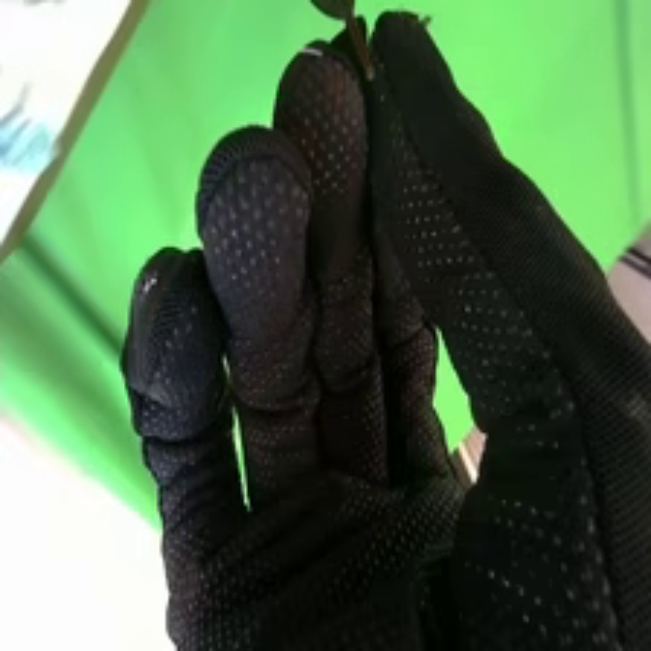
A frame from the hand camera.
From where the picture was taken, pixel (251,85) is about 75.2 centimetres away.
